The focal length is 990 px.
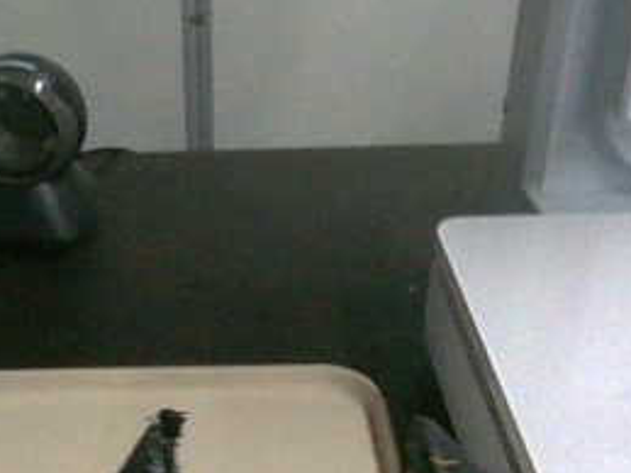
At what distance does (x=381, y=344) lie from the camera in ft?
1.980

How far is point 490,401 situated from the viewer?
44.8 cm

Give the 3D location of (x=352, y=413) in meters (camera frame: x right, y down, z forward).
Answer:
(0.019, 0.098, 0.545)

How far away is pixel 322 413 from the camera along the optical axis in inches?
21.43

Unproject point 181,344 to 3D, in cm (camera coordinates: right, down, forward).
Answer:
(-8.3, 6.7, 59.8)

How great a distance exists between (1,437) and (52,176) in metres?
0.218

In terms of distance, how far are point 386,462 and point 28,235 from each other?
1.040ft

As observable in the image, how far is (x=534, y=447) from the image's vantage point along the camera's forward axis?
403mm

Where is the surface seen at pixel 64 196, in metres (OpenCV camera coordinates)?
(-0.180, -0.029, 0.689)

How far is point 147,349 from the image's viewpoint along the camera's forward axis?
0.591 meters

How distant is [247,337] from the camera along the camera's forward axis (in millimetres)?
605

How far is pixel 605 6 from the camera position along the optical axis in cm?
58.6

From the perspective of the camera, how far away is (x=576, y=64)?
60.9 cm

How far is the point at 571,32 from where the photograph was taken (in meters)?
0.602
